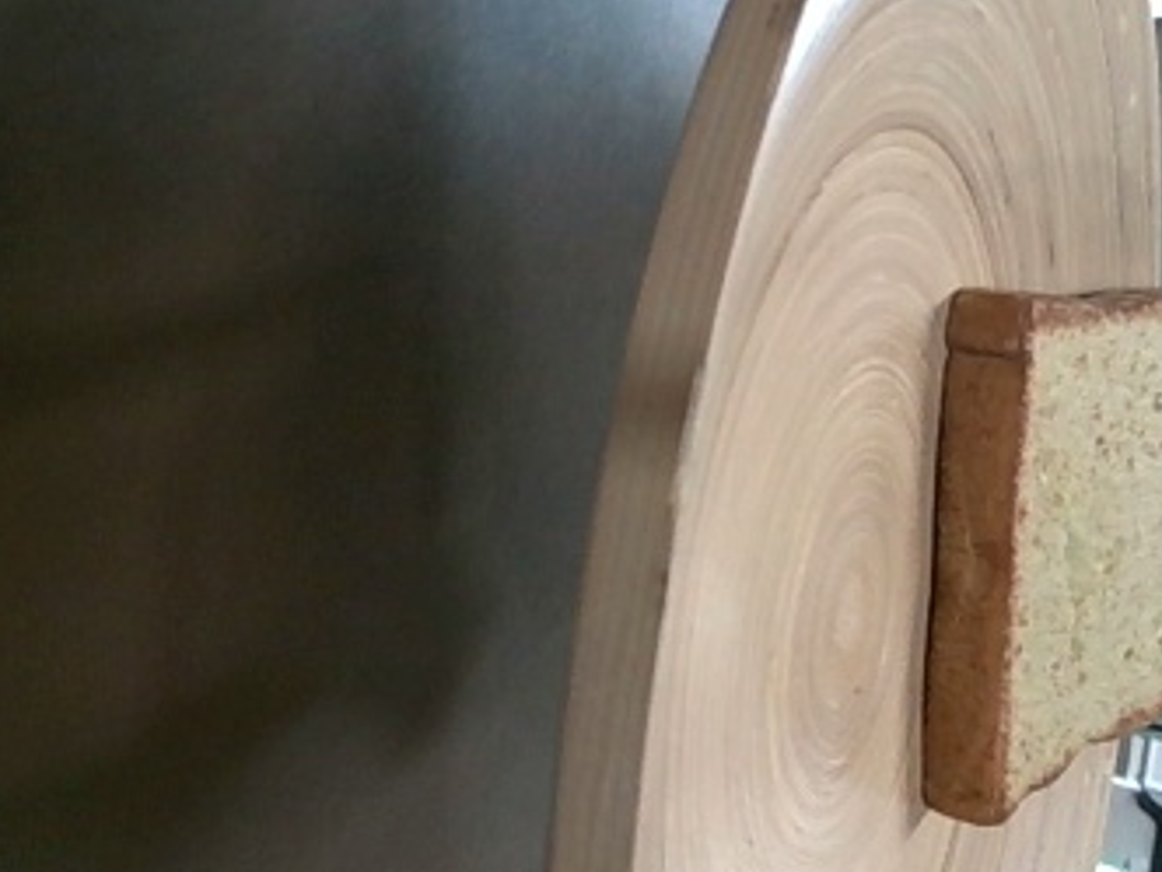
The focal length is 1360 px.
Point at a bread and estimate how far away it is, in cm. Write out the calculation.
Position in the image: (1107, 421)
Opposite edges: (1086, 742), (1112, 291)
Span in pixels = √((1112 - 1086)² + (742 - 291)²) = 452 px
Actual span ≈ 10.0 cm
Distance = focal length · actual span / span in pixels = 1360 · 10.0 / 452 = 30.1 cm
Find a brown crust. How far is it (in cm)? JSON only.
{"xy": [988, 327], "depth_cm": 26.1}
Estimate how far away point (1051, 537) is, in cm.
27.7
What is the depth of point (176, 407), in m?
0.172
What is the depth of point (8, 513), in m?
0.150
